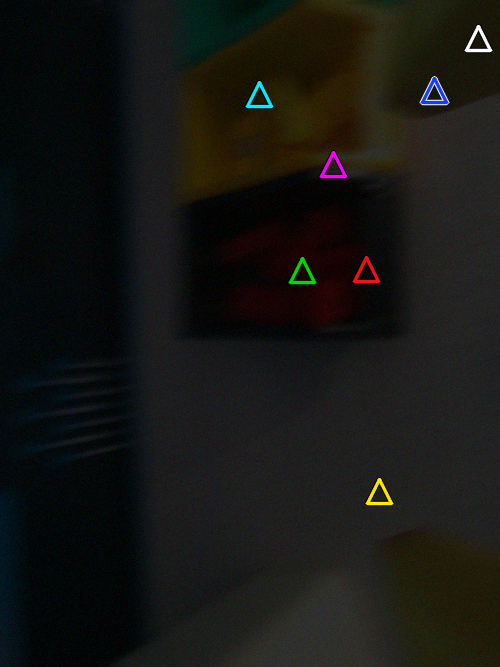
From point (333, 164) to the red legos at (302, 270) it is 8.5 cm.
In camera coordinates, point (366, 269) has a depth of 29.6 cm.
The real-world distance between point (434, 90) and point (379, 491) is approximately 32.0 cm.
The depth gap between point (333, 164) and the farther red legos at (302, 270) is 5.1 cm.
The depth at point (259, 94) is 35.0 cm.
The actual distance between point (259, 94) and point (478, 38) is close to 32.1 cm.
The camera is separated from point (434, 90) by 8.3 cm.
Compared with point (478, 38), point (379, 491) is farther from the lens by 27.2 cm.
